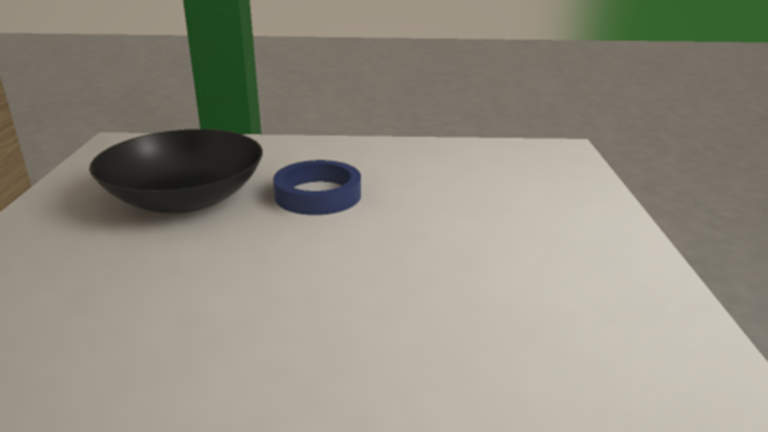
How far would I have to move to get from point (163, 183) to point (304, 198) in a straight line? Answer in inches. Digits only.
7.4
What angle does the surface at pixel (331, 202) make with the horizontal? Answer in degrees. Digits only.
90
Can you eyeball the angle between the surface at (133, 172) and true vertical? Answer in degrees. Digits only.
46
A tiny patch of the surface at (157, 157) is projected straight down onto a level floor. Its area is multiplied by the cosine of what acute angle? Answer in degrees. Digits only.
48
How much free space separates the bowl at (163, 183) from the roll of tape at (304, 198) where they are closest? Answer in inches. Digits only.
0.8
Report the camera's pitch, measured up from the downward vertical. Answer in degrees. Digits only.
63
